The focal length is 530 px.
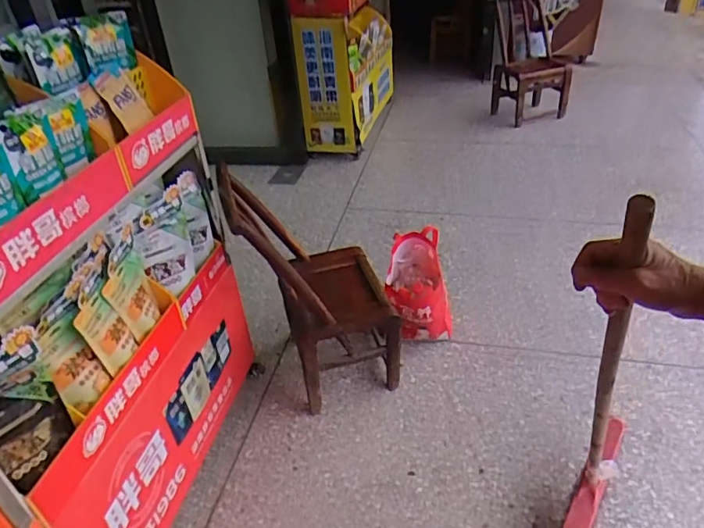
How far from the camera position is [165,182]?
129.5 cm

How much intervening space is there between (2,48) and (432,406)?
4.328 ft

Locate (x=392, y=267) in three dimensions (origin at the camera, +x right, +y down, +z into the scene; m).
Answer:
(0.126, 0.011, 1.660)

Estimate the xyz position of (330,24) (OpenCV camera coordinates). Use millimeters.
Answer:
(-96, -1055, 2357)

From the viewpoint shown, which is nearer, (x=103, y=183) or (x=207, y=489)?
(x=103, y=183)

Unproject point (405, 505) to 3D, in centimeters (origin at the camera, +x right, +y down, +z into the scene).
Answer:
(13.3, 60.2, 133.2)

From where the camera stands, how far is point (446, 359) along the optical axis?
1.708 metres

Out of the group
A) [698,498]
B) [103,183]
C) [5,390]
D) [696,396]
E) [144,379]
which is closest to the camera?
[5,390]

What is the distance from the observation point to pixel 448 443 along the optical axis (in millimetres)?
1474

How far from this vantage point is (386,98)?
2.541 m

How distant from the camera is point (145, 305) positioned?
114.5cm

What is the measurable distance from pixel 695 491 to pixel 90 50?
67.63 inches

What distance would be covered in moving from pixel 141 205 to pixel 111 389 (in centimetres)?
42.3

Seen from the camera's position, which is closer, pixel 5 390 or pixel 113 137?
pixel 5 390

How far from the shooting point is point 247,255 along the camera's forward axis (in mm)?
2152

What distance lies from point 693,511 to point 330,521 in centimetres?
87.1

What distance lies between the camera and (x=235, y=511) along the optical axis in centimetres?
134.8

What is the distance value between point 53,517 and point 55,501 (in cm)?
2.6

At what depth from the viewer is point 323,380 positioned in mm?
1644

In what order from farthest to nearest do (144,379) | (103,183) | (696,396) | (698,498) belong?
(696,396), (698,498), (144,379), (103,183)

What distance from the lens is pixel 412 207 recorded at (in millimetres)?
2419

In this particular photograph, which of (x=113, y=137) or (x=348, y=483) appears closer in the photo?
(x=113, y=137)

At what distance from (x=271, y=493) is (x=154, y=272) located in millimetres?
644
